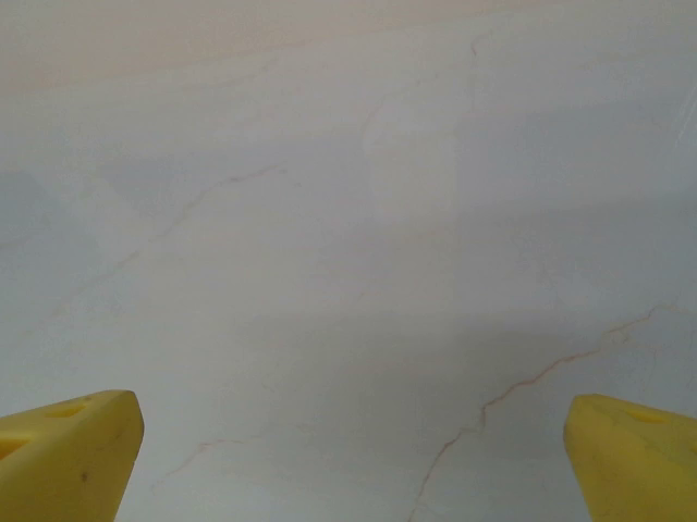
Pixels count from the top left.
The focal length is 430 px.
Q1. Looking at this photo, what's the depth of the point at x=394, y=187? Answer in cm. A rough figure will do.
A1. That's 31 cm.

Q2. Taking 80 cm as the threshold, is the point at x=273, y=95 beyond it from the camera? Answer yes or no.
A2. No.

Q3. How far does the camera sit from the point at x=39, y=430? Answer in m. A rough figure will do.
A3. Maybe 0.07 m.

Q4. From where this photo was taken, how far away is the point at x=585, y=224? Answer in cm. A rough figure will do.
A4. 25 cm or so.

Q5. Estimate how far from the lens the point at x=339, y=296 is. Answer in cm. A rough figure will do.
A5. Roughly 26 cm.

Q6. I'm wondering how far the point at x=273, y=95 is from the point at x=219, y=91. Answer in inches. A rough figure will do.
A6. 3 in or so.

